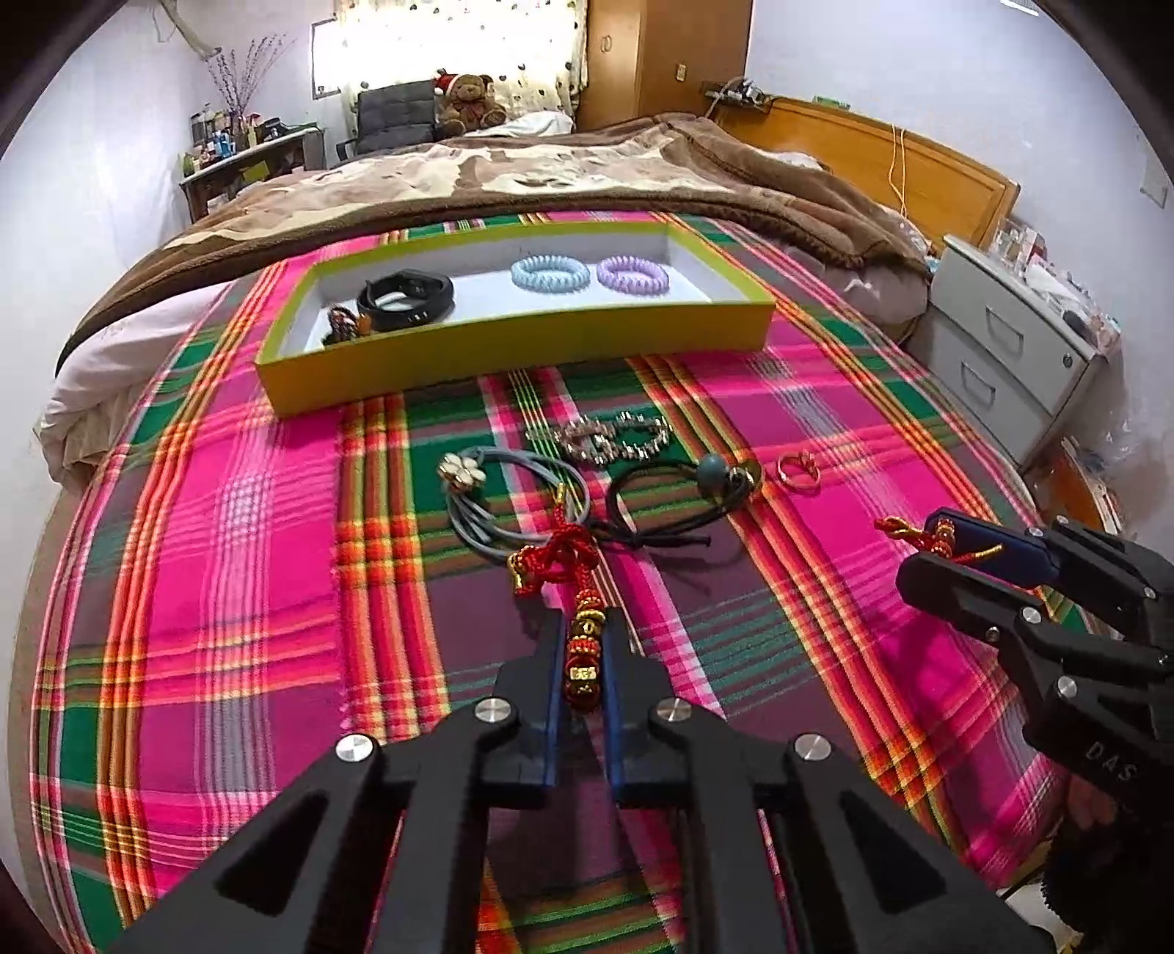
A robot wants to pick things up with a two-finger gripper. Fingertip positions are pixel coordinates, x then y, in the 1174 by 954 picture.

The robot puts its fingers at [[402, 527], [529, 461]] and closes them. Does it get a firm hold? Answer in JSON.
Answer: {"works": true}

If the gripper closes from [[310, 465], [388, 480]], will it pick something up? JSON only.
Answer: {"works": false, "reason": "misses"}

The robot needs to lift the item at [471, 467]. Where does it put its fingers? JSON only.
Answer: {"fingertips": [[407, 494], [529, 492]]}

